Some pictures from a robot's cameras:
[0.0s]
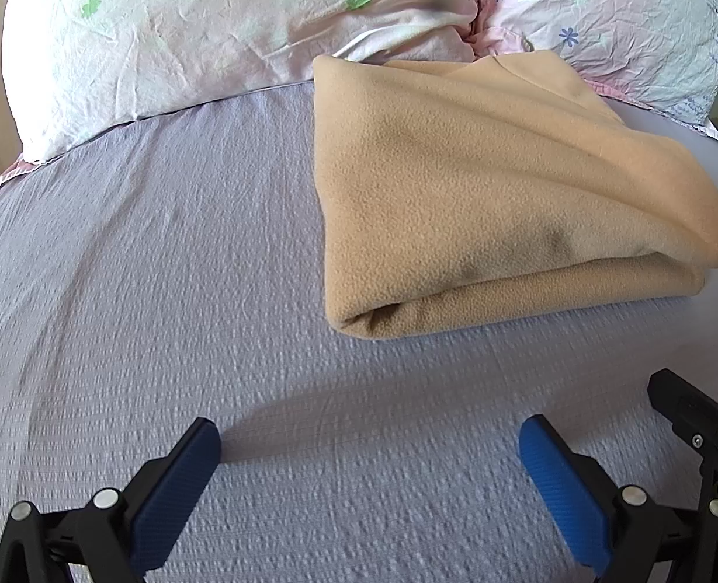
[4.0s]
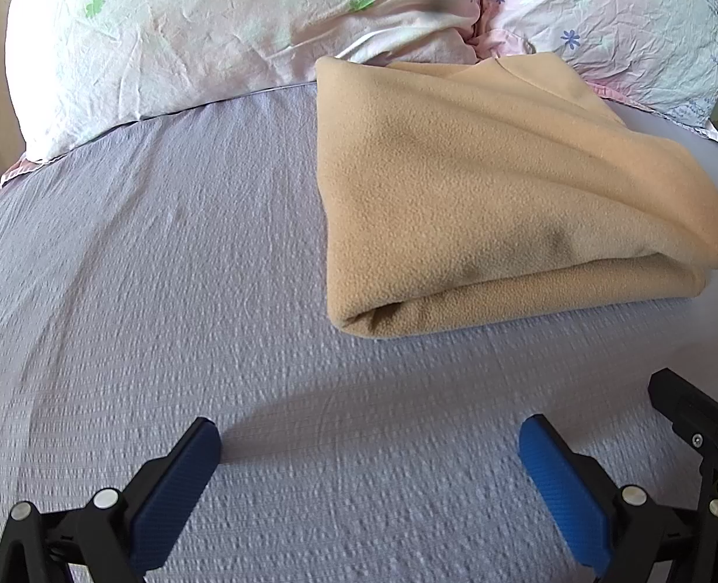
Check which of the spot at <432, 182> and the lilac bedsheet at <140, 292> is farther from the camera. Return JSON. {"estimate": "lilac bedsheet at <140, 292>"}
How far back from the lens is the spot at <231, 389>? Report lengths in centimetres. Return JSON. {"estimate_cm": 11.8}
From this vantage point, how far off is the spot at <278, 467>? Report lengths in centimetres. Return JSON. {"estimate_cm": 10.1}
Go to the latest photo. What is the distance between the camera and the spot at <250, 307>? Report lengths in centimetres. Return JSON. {"estimate_cm": 14.0}
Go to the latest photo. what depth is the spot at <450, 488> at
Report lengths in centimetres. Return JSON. {"estimate_cm": 9.6}
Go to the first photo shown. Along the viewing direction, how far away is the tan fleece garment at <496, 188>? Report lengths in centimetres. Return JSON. {"estimate_cm": 10.3}
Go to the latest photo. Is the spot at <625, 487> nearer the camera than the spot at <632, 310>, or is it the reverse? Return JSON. {"estimate": "spot at <625, 487>"}
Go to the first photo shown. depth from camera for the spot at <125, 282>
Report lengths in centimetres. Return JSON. {"estimate_cm": 15.1}
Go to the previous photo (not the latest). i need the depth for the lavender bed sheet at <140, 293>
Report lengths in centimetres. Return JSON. {"estimate_cm": 14.6}
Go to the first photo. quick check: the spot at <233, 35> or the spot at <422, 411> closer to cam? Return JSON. {"estimate": "spot at <422, 411>"}
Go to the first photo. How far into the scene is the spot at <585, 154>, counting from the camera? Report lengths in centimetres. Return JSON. {"estimate_cm": 12.6}
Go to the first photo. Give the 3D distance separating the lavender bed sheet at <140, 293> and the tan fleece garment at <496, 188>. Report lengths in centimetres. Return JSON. {"estimate_cm": 15.5}
